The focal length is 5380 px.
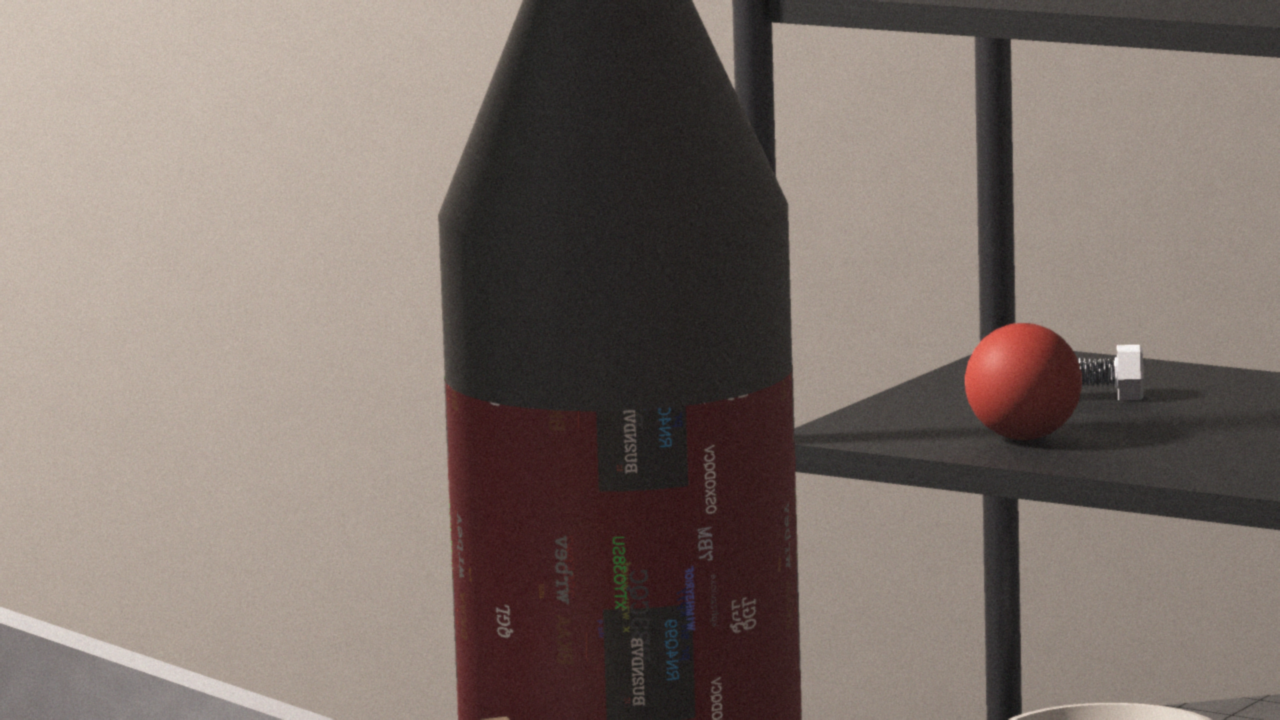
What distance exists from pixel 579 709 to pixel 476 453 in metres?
0.06

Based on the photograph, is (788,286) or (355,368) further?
(355,368)

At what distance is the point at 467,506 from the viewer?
1163mm

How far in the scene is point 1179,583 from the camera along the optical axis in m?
4.51

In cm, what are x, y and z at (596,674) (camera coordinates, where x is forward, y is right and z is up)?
(115.1, -0.9, -6.7)

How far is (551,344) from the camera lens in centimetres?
113.8

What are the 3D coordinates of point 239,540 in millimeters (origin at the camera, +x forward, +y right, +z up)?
(4327, -322, -145)

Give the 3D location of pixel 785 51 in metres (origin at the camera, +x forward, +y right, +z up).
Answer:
(4.341, 0.117, 0.249)

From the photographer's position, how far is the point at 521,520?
1.15 metres

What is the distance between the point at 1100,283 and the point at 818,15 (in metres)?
1.90

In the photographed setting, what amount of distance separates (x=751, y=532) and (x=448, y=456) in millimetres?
70

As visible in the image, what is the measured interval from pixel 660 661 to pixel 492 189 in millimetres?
107

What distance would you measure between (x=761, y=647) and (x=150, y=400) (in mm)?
3150

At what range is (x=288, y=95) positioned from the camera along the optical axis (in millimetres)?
4259

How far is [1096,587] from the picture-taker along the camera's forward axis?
4.50 meters

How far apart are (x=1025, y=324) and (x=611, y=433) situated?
1.48 m

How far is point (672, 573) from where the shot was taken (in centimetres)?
114.8

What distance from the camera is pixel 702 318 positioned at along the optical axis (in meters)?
1.14

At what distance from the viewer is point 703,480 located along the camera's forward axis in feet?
3.76

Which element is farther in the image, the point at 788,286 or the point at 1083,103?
the point at 1083,103
